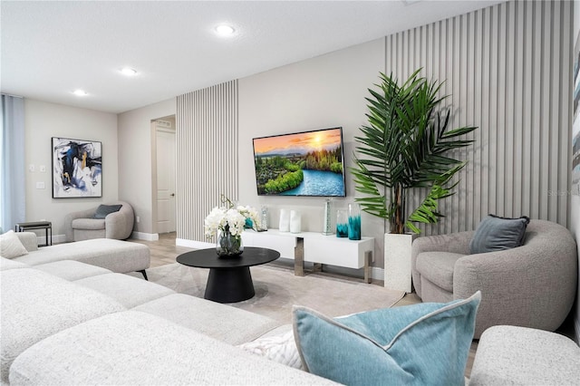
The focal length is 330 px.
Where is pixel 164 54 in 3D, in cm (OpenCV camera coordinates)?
(-147, -162, 388)

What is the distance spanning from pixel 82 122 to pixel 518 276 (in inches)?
284

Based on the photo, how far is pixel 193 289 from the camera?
323 centimetres

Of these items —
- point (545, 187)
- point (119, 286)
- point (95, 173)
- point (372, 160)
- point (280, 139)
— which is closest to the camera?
point (119, 286)

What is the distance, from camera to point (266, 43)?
3.62 meters

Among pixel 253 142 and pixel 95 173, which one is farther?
pixel 95 173

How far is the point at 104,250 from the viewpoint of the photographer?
311 centimetres

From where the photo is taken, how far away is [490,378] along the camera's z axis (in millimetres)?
727

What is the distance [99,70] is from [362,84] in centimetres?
342

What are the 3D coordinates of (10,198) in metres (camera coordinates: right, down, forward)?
(-4.58, 0.10, 5.42)

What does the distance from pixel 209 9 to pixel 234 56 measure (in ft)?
3.50

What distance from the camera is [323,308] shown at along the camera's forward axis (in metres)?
2.74

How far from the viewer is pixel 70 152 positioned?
20.3 ft

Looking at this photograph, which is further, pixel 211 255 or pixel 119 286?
pixel 211 255

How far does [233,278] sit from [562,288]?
232 cm

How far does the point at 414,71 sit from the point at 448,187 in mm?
1219

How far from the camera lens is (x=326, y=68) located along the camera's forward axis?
12.9 feet

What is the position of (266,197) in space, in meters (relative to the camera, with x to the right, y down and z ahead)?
(-0.32, 0.06, 4.52)

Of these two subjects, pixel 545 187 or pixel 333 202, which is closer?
pixel 545 187

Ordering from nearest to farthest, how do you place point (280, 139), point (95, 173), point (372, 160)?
point (372, 160) < point (280, 139) < point (95, 173)

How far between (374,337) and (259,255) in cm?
239

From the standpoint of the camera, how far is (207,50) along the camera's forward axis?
3770mm

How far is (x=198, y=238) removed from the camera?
5414 mm
